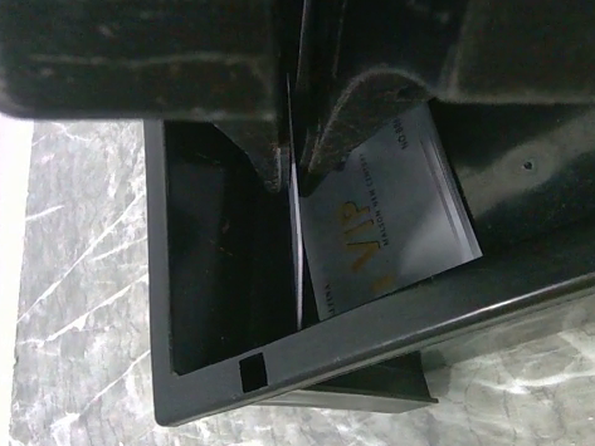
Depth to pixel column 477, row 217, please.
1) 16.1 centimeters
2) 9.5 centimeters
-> 1
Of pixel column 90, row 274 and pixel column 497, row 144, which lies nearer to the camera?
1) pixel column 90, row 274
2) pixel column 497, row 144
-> 2
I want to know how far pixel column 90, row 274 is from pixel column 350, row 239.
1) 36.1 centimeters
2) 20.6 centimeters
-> 2
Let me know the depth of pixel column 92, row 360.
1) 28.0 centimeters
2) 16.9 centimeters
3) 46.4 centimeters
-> 1
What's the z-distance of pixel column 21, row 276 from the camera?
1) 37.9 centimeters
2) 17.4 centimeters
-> 1
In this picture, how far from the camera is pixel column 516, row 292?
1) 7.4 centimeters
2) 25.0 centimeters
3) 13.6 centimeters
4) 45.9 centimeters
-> 1
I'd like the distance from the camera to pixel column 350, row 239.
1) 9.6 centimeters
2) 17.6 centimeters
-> 2
